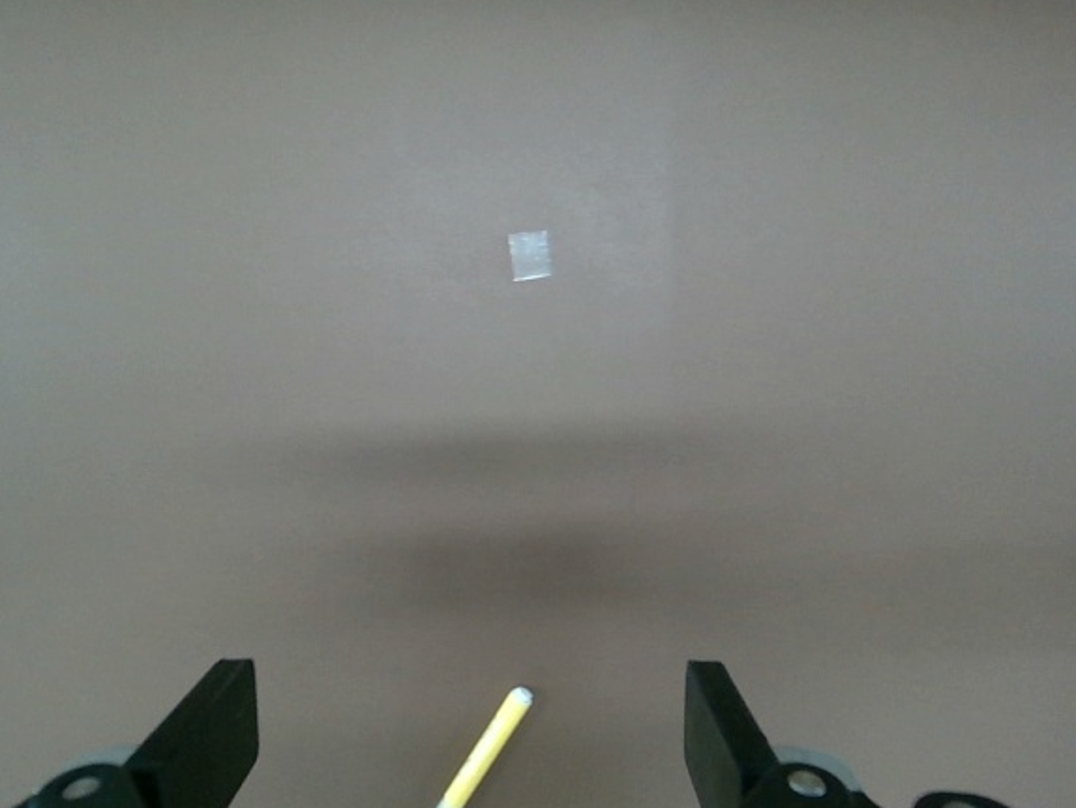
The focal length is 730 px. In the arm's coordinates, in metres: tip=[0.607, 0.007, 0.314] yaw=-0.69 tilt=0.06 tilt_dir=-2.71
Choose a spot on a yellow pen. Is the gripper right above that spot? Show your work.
Yellow pen: at (518, 702)
Where the gripper would land: (514, 428)
Error right in the picture ≈ -0.001 m
Error up in the picture ≈ -0.187 m
Picture right, in the arm's axes = (cos(yaw), sin(yaw)) = (cos(-0.69), sin(-0.69)) = (0.771, -0.637)
Picture up, in the arm's axes = (-sin(yaw), cos(yaw)) = (0.637, 0.771)
Move = error right × picture right + error up × picture up = -0.001 × (0.771, -0.637) + (-0.187) × (0.637, 0.771) = (-0.120, -0.144) m
Target = tip + move = (0.607, 0.007) + (-0.120, -0.144) = (0.487, -0.137) m
Length of the move = √((-0.120)² + (-0.144)²) = 0.187 m
Lined up (within 0.02 m)? 0.187 ≥ 0.02, so no
